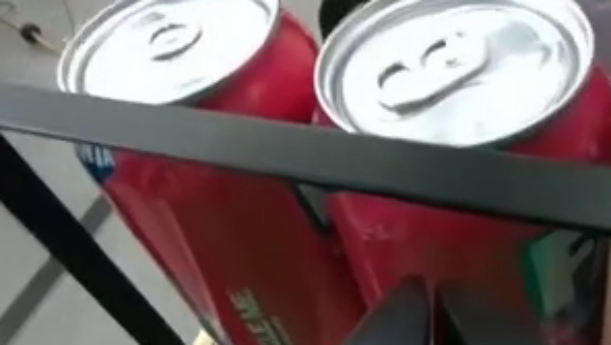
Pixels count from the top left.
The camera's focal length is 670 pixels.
what is distance of point x=333, y=11 to the camera
[centimetres]
Answer:
41.7 centimeters
Depth estimate for point x=15, y=300, please. [centimetres]
Answer:
154.7 centimeters
Check whether point x=587, y=131 lies at a greater depth than point x=593, y=325.
Answer:
no
At what distance from the camera does point x=349, y=38 appear? [centimetres]
Answer:
13.9 centimeters
Please report the distance between the lens and point x=389, y=133. [centimetres]
Answer:
11.7 centimeters
